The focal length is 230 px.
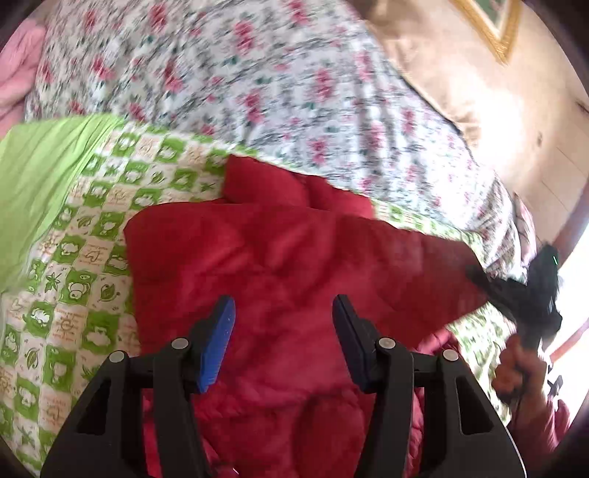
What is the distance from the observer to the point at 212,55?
0.773ft

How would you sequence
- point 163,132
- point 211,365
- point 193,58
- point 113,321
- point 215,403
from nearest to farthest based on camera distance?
point 211,365 < point 215,403 < point 113,321 < point 193,58 < point 163,132

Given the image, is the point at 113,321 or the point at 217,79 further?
the point at 217,79

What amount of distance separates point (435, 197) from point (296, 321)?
0.54m

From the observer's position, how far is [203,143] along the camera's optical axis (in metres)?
0.32

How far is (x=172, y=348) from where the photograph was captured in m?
0.07

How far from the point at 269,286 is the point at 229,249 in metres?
0.04

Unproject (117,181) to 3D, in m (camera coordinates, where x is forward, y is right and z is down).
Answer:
(0.255, -0.240, -0.085)

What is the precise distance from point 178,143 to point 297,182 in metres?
0.20

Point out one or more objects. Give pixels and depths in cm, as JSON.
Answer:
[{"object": "puffy red quilted jacket", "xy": [295, 257], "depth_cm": 19.0}]

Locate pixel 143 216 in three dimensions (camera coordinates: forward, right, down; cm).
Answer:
(20.3, -14.6, -2.5)

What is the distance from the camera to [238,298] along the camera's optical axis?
6.30 inches

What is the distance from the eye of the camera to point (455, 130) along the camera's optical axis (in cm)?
44.1

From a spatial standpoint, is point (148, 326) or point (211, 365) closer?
point (211, 365)

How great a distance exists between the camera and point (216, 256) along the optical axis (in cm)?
17.5

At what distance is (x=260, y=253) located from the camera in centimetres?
18.7

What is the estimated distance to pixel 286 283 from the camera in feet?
0.58

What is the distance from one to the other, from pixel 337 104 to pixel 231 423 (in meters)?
0.44
